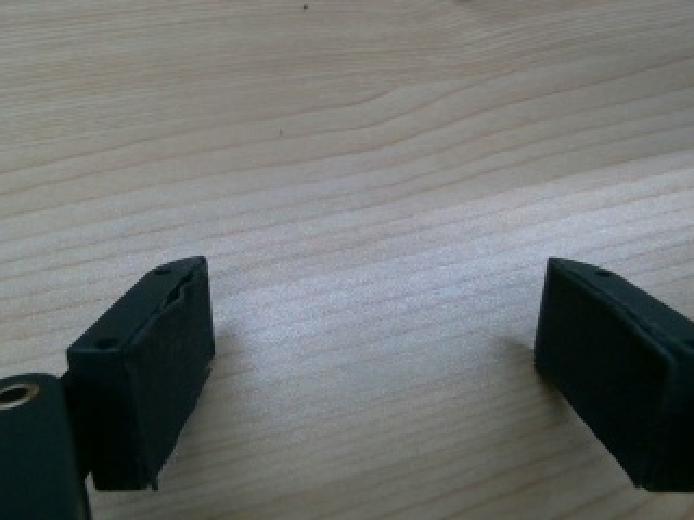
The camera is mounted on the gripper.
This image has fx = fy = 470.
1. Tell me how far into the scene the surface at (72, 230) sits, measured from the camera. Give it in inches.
Looks like 4.7 inches.
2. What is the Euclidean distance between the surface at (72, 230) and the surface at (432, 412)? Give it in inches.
Roughly 3.9 inches.
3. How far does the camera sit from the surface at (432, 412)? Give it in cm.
About 10.1 centimetres from the camera.
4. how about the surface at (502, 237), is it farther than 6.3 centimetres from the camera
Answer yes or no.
Yes.
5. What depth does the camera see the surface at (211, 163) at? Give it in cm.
Around 13.1 centimetres.
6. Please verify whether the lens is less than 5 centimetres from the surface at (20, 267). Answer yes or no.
No.
